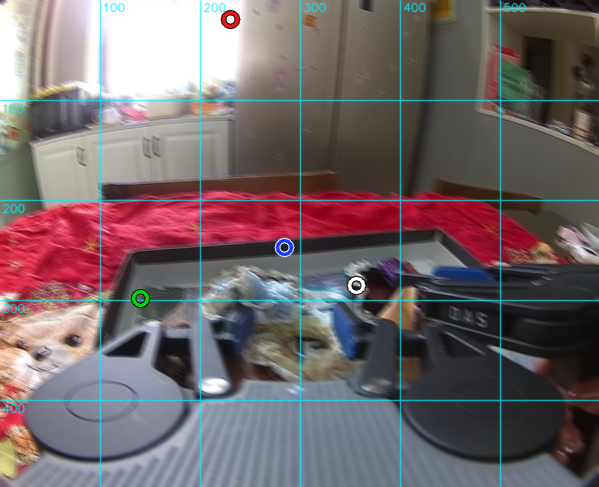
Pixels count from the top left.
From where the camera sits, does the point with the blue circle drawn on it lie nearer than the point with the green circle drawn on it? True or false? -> False.
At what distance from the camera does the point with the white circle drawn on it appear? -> 8.2 inches.
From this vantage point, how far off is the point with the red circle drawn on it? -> 56.6 inches.
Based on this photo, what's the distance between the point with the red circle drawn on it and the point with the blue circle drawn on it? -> 77.9 inches.
